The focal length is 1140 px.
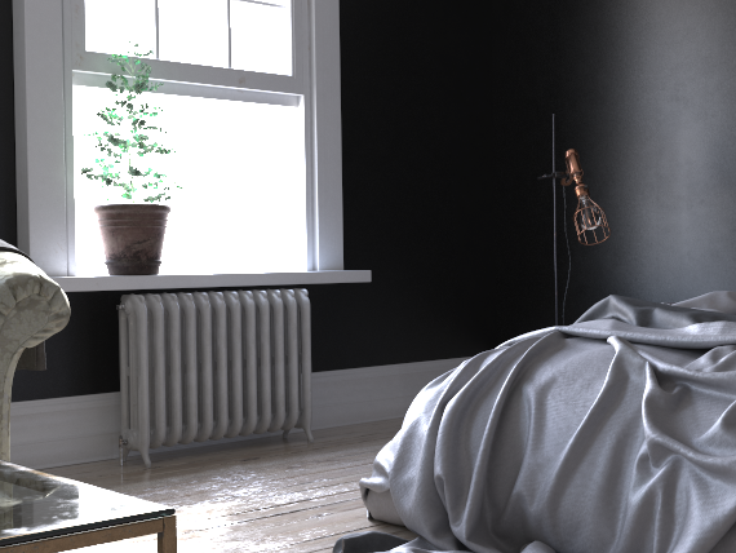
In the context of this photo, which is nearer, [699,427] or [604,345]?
[699,427]

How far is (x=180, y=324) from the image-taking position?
5.67m

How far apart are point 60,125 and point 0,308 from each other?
1.97 meters

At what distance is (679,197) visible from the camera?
646cm

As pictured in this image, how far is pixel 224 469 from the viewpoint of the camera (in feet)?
17.8

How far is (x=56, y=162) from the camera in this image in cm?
552

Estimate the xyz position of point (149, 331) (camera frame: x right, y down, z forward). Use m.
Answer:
(-1.06, 0.27, 5.67)

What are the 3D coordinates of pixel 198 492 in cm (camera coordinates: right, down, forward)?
(-71, 91, 489)

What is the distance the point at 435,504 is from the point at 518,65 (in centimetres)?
435

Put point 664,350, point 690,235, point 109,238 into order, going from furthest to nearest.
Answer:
point 690,235 > point 109,238 > point 664,350

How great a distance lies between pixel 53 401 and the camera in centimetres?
565

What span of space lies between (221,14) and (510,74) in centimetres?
215

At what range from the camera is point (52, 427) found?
564 cm

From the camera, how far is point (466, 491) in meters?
3.63

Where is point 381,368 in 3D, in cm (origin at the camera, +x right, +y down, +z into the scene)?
(9, 56, 696)

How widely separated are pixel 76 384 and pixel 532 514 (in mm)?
2975

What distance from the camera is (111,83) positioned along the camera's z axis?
550cm

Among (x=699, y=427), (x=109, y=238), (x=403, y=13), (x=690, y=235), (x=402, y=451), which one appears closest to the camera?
(x=699, y=427)

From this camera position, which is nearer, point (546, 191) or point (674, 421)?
point (674, 421)

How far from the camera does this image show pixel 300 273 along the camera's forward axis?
6.22 metres

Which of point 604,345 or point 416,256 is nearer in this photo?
point 604,345

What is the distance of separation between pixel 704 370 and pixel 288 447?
122 inches

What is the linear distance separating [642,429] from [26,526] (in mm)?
2041
